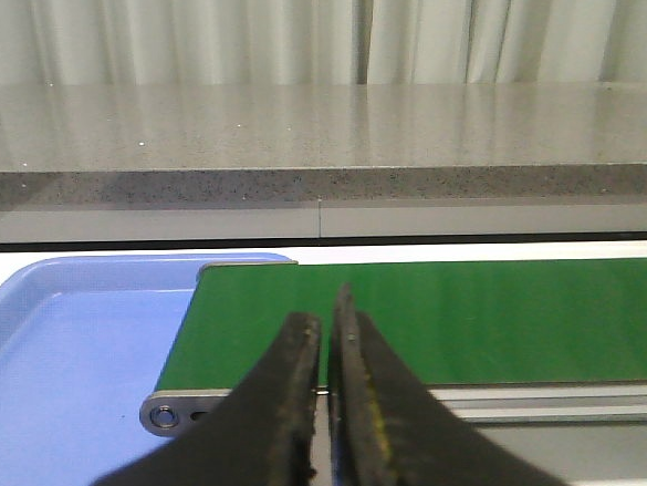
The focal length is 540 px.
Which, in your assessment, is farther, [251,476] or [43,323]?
[43,323]

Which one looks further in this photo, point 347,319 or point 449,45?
point 449,45

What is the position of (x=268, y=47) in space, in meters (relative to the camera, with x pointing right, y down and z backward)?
(-0.118, -0.419, -1.150)

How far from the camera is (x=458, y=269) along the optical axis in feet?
1.414

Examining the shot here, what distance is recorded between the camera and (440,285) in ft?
1.345

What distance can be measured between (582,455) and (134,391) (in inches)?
12.03

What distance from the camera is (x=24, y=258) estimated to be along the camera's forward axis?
2.012ft

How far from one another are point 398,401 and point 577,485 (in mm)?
311

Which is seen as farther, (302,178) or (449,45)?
(449,45)

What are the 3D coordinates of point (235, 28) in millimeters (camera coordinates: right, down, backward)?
(-187, -454, -1137)

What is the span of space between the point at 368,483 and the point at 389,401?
1.2 cm

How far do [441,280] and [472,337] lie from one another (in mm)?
75

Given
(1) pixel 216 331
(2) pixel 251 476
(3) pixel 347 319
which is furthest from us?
(1) pixel 216 331

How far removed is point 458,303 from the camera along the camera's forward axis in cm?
38.5

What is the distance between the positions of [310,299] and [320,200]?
23.4 centimetres

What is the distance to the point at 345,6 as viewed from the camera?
1.105 m

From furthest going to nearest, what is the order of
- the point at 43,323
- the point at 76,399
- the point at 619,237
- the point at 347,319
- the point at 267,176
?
the point at 619,237, the point at 267,176, the point at 43,323, the point at 76,399, the point at 347,319

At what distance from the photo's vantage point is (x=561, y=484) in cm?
6.3

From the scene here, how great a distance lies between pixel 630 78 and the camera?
3.872ft

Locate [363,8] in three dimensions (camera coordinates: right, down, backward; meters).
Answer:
(0.084, -0.497, -1.136)

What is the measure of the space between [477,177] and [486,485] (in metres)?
0.564

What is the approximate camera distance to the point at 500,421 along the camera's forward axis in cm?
31.9

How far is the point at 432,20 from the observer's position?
1122mm
